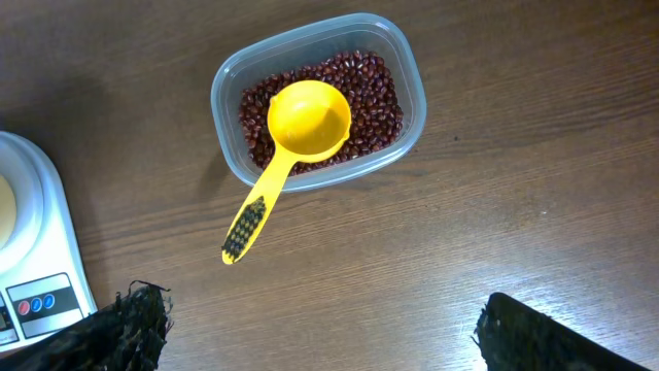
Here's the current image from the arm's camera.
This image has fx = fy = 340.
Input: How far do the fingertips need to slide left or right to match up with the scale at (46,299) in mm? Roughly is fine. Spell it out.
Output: left: two hundred eighty millimetres
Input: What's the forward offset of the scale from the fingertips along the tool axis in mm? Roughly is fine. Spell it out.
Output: one hundred seventy-nine millimetres
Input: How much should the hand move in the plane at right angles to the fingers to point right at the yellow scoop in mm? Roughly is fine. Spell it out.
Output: left: fifteen millimetres, up: fifteen millimetres
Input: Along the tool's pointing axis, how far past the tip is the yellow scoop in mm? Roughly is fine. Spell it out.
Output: two hundred three millimetres
